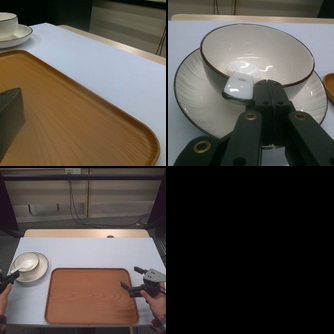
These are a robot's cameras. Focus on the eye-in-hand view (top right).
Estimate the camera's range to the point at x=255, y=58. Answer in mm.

204mm

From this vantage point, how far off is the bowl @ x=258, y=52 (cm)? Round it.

21cm

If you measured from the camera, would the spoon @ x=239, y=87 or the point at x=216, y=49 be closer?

The spoon @ x=239, y=87

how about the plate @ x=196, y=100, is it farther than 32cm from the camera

No

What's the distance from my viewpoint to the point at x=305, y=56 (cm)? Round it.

16cm

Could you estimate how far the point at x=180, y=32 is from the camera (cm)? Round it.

30cm

